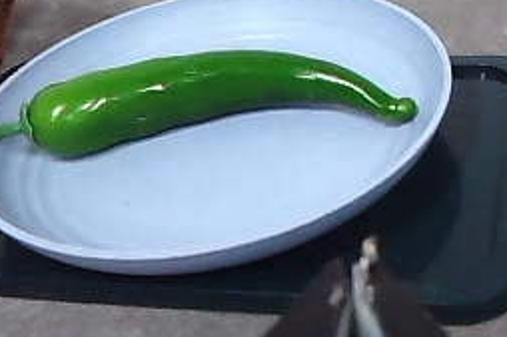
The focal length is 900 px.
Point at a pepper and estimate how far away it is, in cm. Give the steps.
Pixel: (82, 114)
Edges: (20, 117), (368, 80)
Size in pixels = √((368 − 20)² + (117 − 80)²) = 350 px
True size ≈ 14.5 cm
Distance = focal length × true size ÷ size in pixels = 900 × 14.5 ÷ 350 = 37.3 cm
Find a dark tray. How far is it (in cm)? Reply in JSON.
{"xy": [460, 224], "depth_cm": 32.7}
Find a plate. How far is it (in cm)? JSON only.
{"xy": [224, 192], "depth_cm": 35.5}
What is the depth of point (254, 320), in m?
0.30
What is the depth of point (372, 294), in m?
0.12
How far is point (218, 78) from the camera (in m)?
0.39
